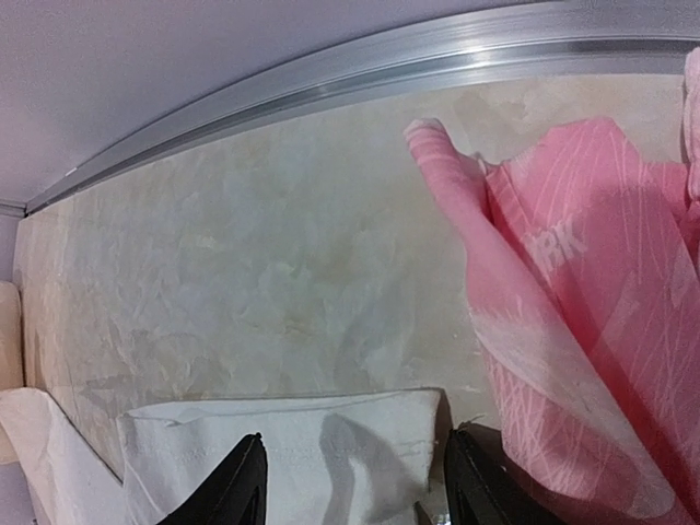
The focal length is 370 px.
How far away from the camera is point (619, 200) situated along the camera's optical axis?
61 mm

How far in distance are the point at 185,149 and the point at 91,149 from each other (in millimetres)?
186

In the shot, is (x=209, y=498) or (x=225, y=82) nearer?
(x=209, y=498)

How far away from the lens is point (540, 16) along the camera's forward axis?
0.357ft

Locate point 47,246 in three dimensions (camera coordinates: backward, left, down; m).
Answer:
(-0.340, 0.360, -0.017)

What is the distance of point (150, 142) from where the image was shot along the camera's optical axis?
231 mm

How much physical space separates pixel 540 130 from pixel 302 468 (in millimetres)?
137

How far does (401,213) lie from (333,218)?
0.083 feet

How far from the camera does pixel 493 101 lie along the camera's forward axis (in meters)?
0.10

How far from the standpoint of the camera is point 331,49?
0.16 meters

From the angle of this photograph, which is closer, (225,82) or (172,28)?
(172,28)

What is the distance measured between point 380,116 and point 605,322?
0.10 meters

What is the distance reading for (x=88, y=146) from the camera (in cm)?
27.8

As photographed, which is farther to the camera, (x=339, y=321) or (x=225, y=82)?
(x=225, y=82)

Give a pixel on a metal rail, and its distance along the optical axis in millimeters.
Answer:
(328, 72), 156 millimeters

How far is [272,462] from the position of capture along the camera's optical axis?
0.425 feet

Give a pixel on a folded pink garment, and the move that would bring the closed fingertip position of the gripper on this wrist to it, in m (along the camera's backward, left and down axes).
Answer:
[580,305], offset (0.032, -0.042, -0.044)

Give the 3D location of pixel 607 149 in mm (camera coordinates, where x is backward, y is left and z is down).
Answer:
(-65, -55, -24)

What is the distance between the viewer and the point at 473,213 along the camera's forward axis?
0.07 m
